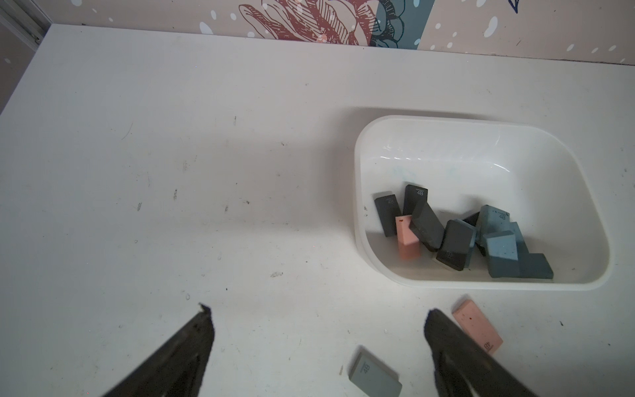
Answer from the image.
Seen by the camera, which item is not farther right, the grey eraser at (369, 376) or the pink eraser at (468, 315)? The grey eraser
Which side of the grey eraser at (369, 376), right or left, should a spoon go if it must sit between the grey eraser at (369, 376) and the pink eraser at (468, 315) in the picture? Right
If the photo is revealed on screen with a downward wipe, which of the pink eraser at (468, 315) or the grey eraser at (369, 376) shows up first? The pink eraser
